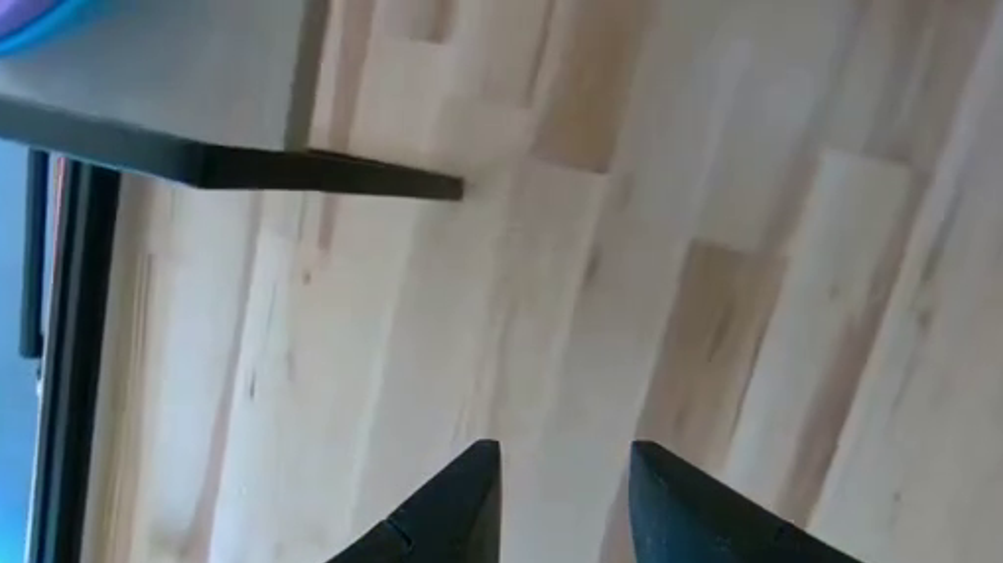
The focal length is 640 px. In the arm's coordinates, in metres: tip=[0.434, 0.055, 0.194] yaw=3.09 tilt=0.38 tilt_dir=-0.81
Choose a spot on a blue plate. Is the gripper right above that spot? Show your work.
Blue plate: at (40, 30)
Spot straight below the gripper: (659, 363)
Gap right in the picture ≈ -0.141 m
Gap up in the picture ≈ 0.099 m
Picture right, in the arm's axes = (cos(yaw), sin(yaw)) = (cos(3.09), sin(3.09)) = (-0.999, 0.052)
Picture up, in the arm's axes = (-sin(yaw), cos(yaw)) = (-0.052, -0.999)
Move = gap right × picture right + gap up × picture up = -0.141 × (-0.999, 0.052) + 0.099 × (-0.052, -0.999) = (0.136, -0.106) m
Goal = tip + move = (0.434, 0.055) + (0.136, -0.106) = (0.570, -0.051) m
Distance to move = √(0.136² + (-0.106)²) = 0.172 m
Lined up (within 0.02 m)? 0.172 ≥ 0.02, so no
